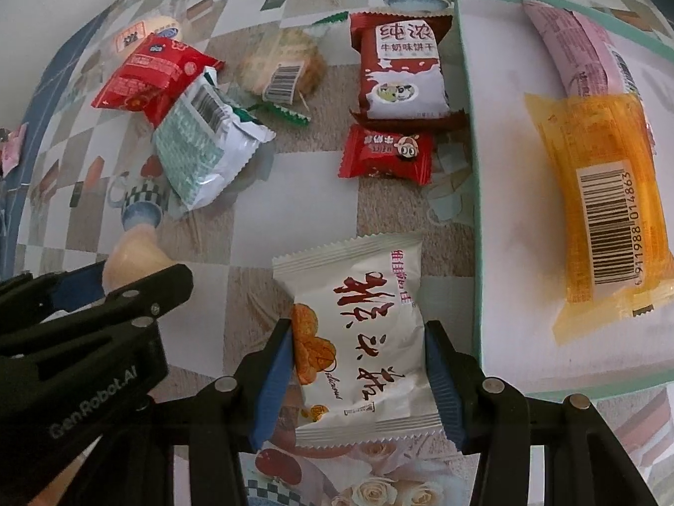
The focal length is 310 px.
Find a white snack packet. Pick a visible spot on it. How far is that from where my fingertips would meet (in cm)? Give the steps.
Where the fingertips would meet: at (358, 329), depth ≈ 12.9 cm
White snack packet: at (356, 317), depth ≈ 11.1 cm
Ahead = object depth − fingertip depth = 11.1 − 12.9 = -1.8 cm
Right of the fingertips ≈ -0.1 cm
Down from the fingertips ≈ -1.0 cm
Total distance = √(ahead² + right² + down²) = √((-1.8)² + (-0.1)² + (-1.0)²) = 2.1 cm
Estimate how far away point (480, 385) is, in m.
0.076
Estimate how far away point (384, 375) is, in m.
0.107
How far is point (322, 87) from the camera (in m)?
0.160
